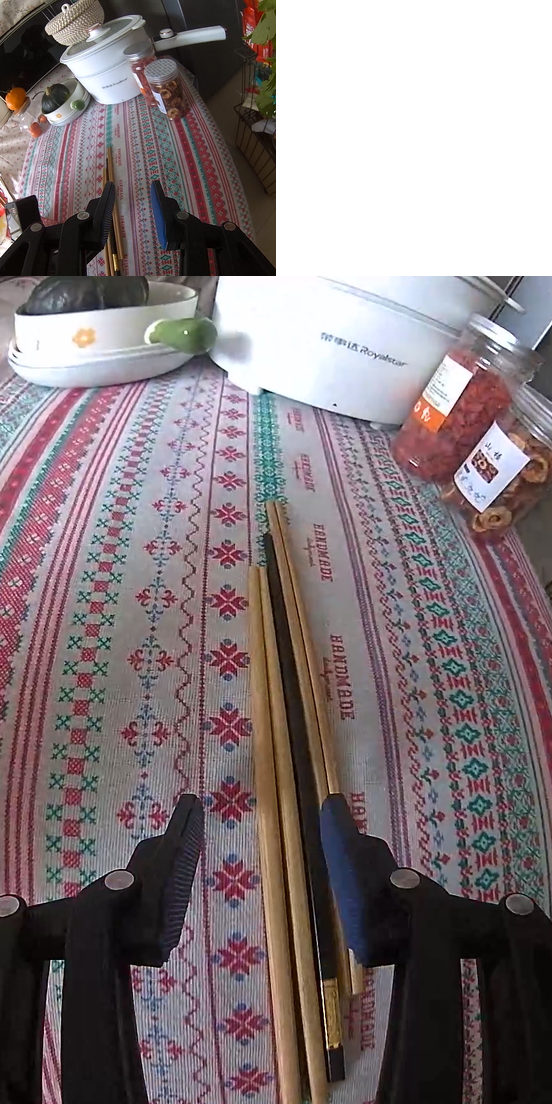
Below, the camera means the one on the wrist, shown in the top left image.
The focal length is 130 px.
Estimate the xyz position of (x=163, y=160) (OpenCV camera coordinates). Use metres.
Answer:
(0.048, 0.043, 0.292)

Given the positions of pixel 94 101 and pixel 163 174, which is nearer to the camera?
pixel 163 174

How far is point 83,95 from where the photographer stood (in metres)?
0.443

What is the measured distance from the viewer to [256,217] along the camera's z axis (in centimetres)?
34.7

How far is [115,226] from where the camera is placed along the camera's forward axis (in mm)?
248

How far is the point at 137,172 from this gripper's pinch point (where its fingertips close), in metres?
0.172

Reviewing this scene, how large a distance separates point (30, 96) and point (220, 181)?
722 mm

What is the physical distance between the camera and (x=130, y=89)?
378mm

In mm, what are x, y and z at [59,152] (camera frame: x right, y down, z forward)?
(-228, 40, 414)

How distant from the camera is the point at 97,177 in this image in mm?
325

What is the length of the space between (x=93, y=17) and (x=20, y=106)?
37.7 centimetres

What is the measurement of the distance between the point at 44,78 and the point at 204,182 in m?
0.691

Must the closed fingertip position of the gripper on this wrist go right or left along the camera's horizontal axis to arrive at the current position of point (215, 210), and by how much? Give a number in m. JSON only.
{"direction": "right", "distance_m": 0.125}

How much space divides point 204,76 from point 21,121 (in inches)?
28.91

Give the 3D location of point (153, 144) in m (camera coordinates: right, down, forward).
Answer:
(0.031, 0.014, 0.321)

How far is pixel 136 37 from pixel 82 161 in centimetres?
31.8

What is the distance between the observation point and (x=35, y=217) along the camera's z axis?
12.7cm

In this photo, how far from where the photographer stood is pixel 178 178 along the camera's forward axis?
262mm

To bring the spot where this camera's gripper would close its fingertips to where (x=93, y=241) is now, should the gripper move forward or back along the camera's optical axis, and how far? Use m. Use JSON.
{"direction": "back", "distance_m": 0.070}

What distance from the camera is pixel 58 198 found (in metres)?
0.326

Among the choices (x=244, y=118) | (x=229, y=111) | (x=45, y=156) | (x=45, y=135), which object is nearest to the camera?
(x=244, y=118)

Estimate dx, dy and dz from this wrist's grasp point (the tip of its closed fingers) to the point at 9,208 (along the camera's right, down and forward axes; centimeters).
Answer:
(-15.6, 4.6, 0.3)

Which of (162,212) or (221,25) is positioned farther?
(221,25)

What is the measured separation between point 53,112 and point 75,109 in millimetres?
75

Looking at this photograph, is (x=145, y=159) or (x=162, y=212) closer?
(x=162, y=212)

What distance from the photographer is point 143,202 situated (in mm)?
260

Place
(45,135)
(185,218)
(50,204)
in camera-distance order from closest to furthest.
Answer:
(185,218), (50,204), (45,135)
